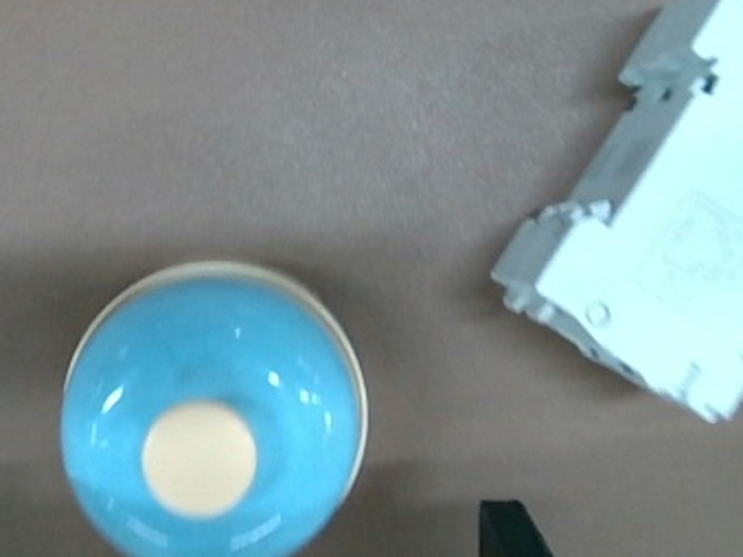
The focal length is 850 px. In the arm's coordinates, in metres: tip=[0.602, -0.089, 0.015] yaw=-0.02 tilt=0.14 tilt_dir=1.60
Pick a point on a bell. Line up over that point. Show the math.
Bell: at (213, 424)
Spot straight below the gripper: (229, 520)
Offset right in the picture ≈ -0.001 m
Offset up in the picture ≈ 0.022 m
Picture right, in the arm's axes = (cos(yaw), sin(yaw)) = (cos(-0.02), sin(-0.02)) = (1.000, -0.020)
Picture up, in the arm's axes = (-sin(yaw), cos(yaw)) = (0.020, 1.000)
Move = offset right * picture right + offset up * picture up = -0.001 * (1.000, -0.020) + 0.022 * (0.020, 1.000) = (-0.001, 0.022) m
Target = tip + move = (0.602, -0.089) + (-0.001, 0.022) = (0.601, -0.067) m
Distance to move = sqrt((-0.001)^2 + 0.022^2) = 0.022 m
Lined up before moving (within 0.02 m)? 0.022 >= 0.02, so no
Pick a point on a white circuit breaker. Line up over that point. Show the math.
White circuit breaker: at (739, 220)
Spot straight below the gripper: (229, 520)
Offset right in the picture ≈ 0.094 m
Offset up in the picture ≈ 0.057 m
Picture right, in the arm's axes = (cos(yaw), sin(yaw)) = (cos(-0.02), sin(-0.02)) = (1.000, -0.020)
Picture up, in the arm's axes = (-sin(yaw), cos(yaw)) = (0.020, 1.000)
Move = offset right * picture right + offset up * picture up = 0.094 * (1.000, -0.020) + 0.057 * (0.020, 1.000) = (0.095, 0.055) m
Target = tip + move = (0.602, -0.089) + (0.095, 0.055) = (0.697, -0.034) m
Distance to move = sqrt(0.095^2 + 0.055^2) = 0.110 m
Lined up before moving (within 0.02 m)? 0.110 >= 0.02, so no
